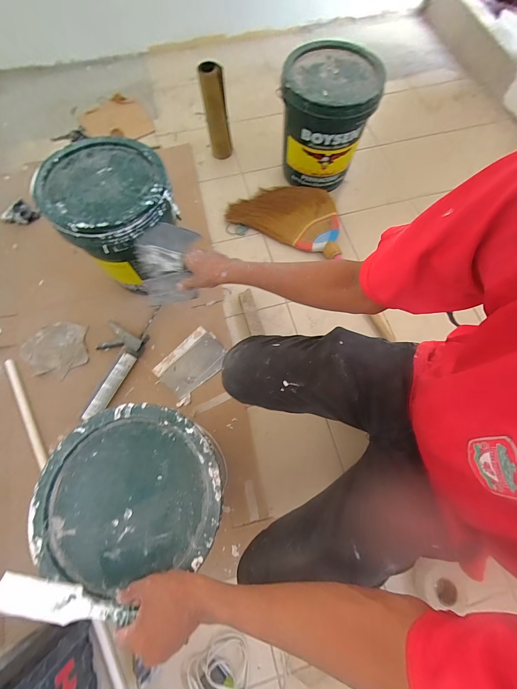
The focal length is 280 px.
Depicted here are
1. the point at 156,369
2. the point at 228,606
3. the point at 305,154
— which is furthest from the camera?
the point at 305,154

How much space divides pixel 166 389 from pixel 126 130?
1331 millimetres

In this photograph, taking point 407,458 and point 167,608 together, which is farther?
point 407,458

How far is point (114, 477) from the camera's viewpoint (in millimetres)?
482

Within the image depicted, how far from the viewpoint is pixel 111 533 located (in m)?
0.455

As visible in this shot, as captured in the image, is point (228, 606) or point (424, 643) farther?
point (228, 606)

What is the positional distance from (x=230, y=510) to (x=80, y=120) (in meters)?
1.831

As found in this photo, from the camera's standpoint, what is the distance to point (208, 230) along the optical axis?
1.069 m

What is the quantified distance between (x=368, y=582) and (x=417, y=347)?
40.3 cm

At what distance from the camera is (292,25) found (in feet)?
4.813

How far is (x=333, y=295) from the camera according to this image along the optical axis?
1.509 ft

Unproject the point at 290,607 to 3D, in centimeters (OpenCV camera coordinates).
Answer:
(3.8, 31.7, 33.8)

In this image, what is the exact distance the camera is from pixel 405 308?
37.8 cm

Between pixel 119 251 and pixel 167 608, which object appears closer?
pixel 167 608

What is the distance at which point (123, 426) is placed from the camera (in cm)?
50.3

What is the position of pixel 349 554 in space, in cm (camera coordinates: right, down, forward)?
(14.0, 32.3, 43.3)

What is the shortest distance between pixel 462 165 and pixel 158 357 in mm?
1512

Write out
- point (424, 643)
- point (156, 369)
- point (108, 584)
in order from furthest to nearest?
point (156, 369) → point (108, 584) → point (424, 643)

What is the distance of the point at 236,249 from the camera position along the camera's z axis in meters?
1.064

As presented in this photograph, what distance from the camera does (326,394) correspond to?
505 mm

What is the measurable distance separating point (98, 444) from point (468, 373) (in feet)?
1.840

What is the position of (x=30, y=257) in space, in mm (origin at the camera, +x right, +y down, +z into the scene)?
(-860, -329, 1060)
